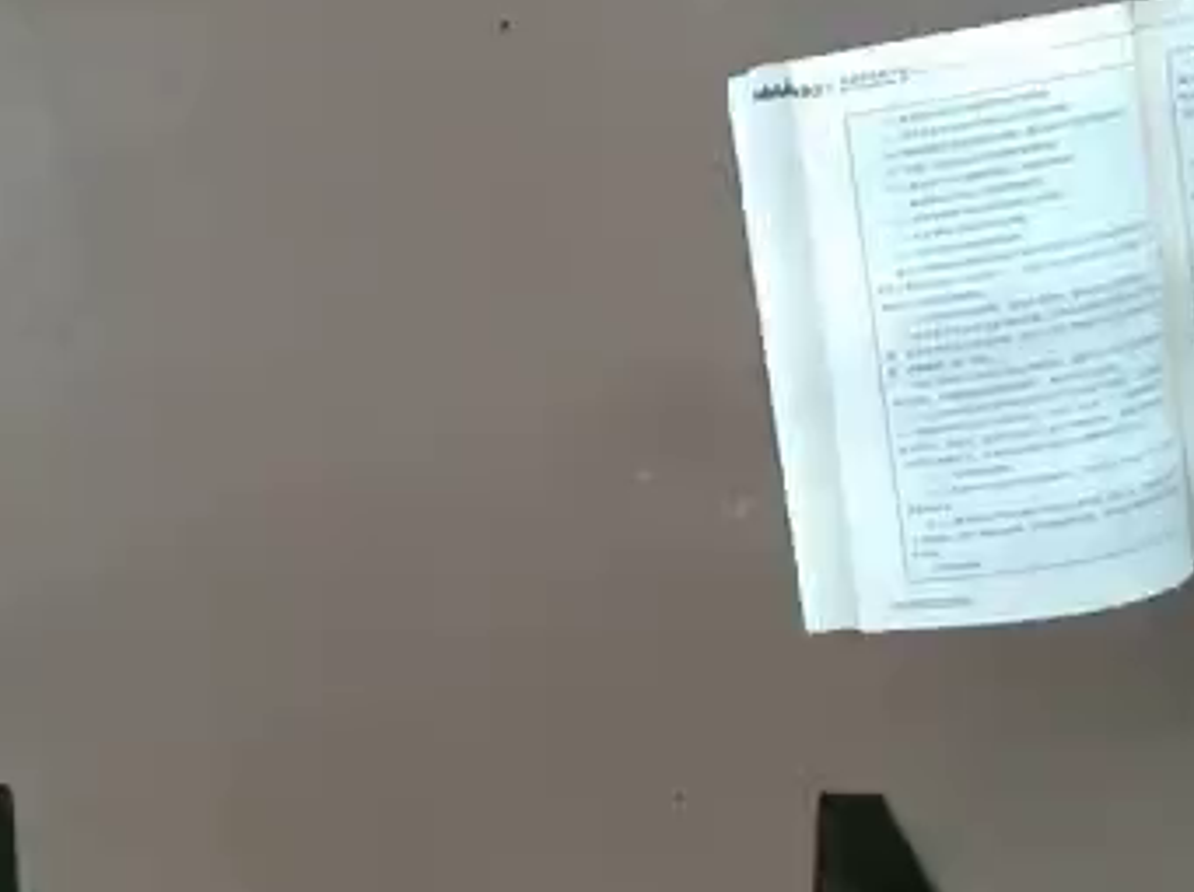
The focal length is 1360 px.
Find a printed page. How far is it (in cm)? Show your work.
Position in the image: (961, 288)
Edges: (927, 39), (1007, 621)
Apparent size = √((1007 − 927)² + (621 − 39)²) = 587 px
Physical size ≈ 23.6 cm
Depth = focal length × physical size / apparent size = 1360 × 23.6 / 587 = 54.7 cm
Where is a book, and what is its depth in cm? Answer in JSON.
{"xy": [1164, 288], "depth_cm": 55.2}
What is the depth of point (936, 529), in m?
0.55
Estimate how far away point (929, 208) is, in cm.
52.4
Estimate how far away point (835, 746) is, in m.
0.59
